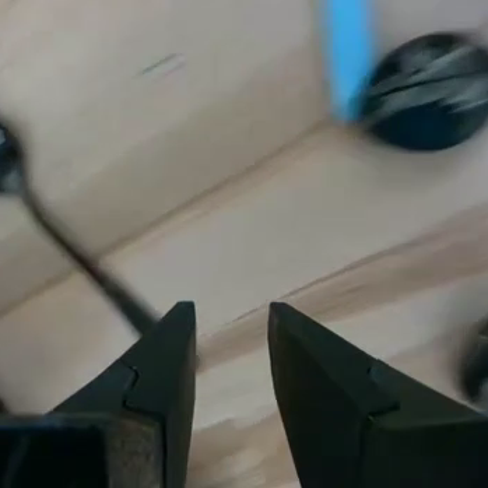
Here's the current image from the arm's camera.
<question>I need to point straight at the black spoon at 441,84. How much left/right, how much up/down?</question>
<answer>right: 6.8 cm, then up: 5.4 cm</answer>
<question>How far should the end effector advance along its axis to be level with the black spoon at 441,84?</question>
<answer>5.3 cm</answer>
